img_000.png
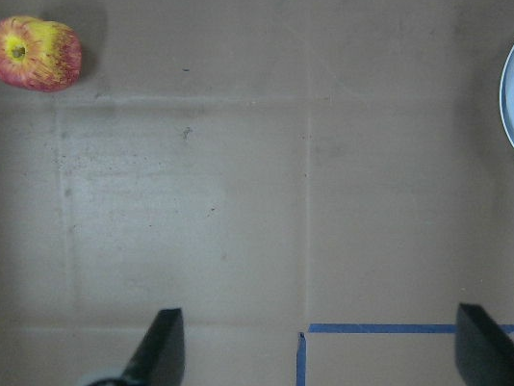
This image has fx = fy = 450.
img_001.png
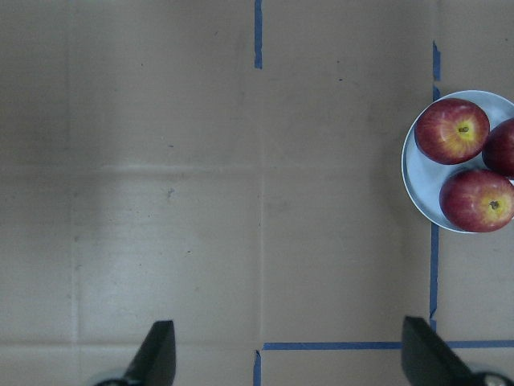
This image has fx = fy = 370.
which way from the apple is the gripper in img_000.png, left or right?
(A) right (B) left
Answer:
(A) right
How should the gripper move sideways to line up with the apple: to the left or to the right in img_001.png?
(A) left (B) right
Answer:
(B) right
